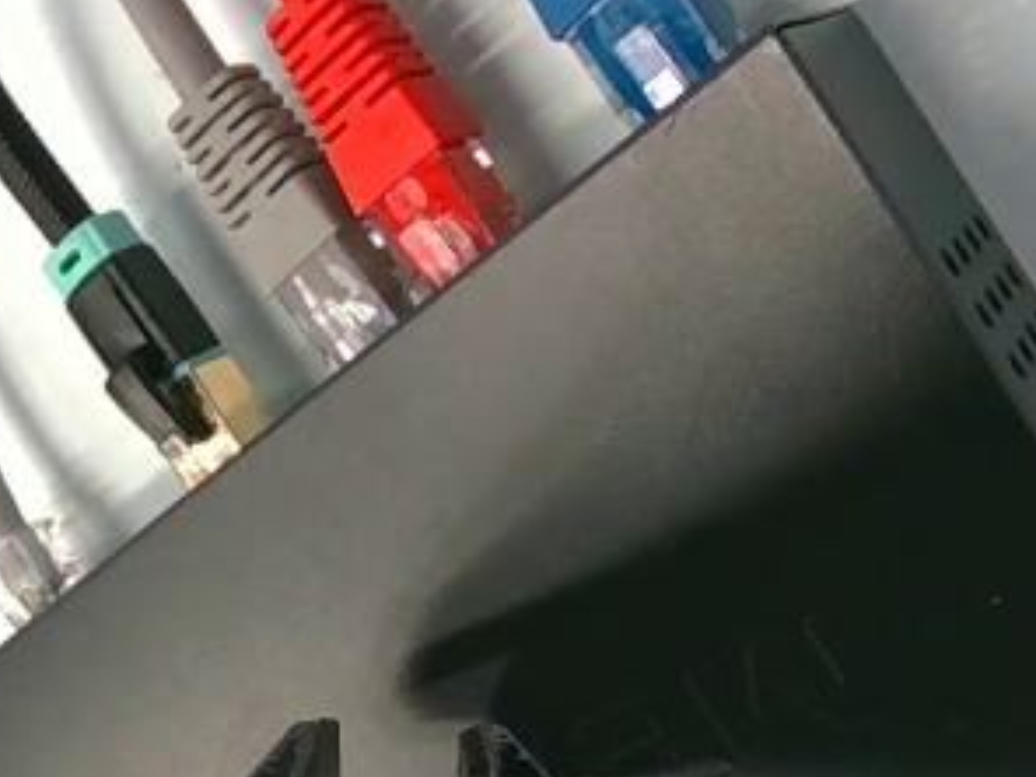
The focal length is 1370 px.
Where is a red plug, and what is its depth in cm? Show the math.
Pixel: (400, 131)
Edges: (333, 164), (441, 80)
Size in pixels = √((441 − 333)² + (164 − 80)²) = 137 px
Real size ≈ 1.4 cm
Depth = focal length × real size ÷ size in pixels = 1370 × 1.4 ÷ 137 = 14.0 cm
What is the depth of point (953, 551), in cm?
11.7
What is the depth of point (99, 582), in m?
0.175
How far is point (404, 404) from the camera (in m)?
0.140
